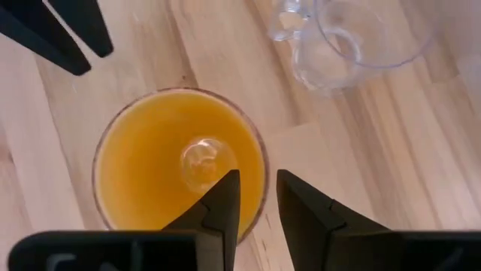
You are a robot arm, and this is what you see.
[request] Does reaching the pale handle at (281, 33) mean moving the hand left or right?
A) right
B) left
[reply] A
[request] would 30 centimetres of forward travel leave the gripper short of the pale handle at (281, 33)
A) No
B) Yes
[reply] A
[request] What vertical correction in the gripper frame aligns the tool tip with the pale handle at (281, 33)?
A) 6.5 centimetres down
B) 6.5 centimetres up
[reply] B
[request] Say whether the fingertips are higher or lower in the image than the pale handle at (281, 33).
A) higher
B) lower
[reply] B
